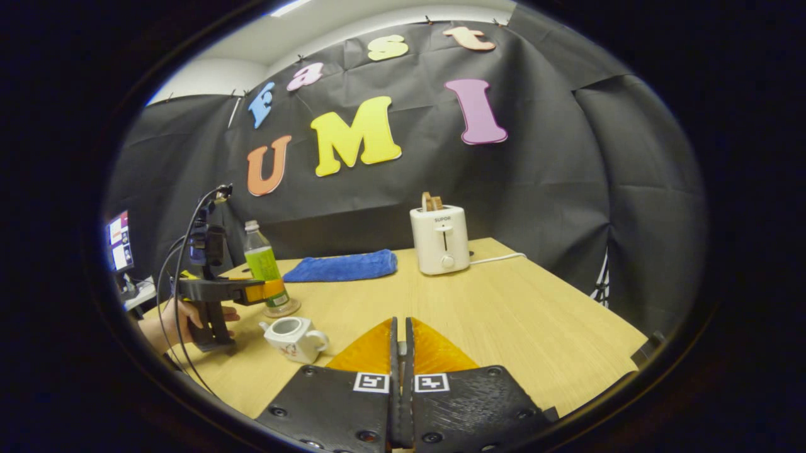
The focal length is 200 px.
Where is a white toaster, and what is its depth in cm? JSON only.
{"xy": [437, 225], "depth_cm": 43.4}
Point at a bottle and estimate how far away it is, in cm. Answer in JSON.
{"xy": [281, 306], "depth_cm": 32.4}
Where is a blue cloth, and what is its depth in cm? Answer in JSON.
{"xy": [348, 268], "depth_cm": 55.5}
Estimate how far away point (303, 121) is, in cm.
69.2
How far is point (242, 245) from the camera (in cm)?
82.9
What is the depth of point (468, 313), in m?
0.28
